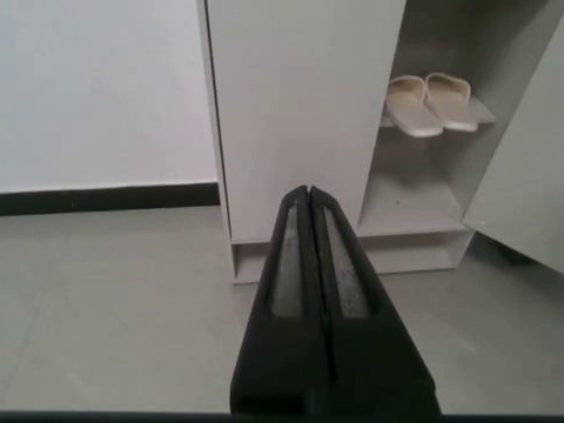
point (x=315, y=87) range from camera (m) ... 0.537
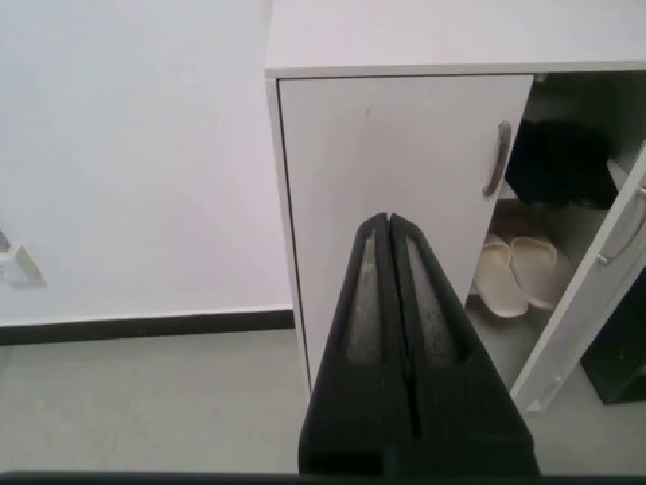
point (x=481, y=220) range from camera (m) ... 0.528
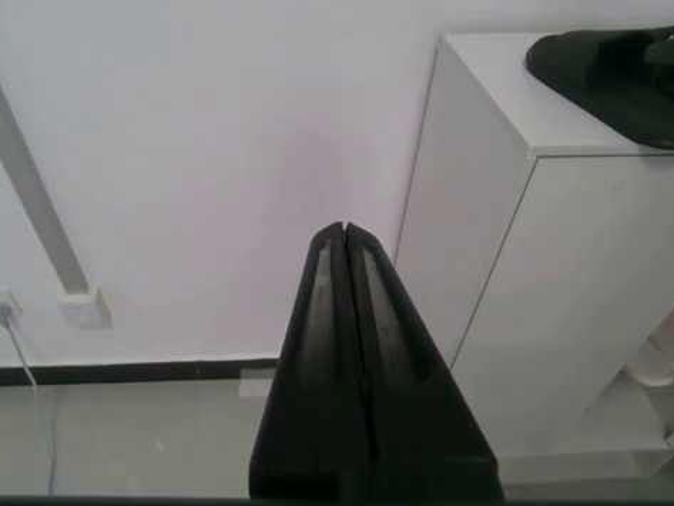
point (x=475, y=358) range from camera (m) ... 0.576
